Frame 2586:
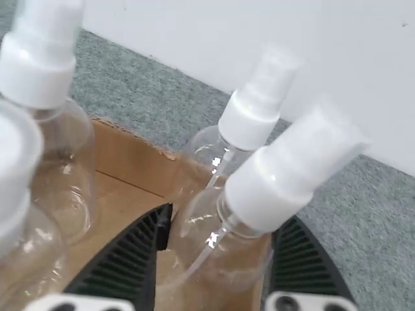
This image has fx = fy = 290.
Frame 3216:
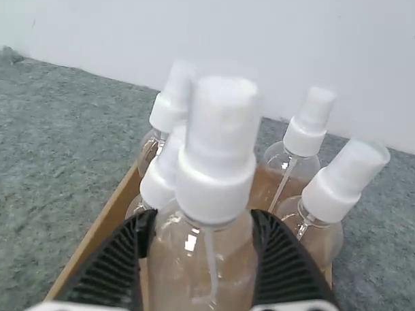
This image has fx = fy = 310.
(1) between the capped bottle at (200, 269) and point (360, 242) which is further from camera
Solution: That would be point (360, 242).
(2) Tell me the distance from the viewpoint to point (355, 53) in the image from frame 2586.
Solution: About 11.1 inches.
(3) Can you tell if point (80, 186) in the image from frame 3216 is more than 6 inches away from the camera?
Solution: Yes.
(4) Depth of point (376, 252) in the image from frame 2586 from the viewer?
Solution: Maybe 10.8 inches.
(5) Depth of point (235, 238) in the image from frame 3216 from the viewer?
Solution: Somewhere near 4.4 inches.
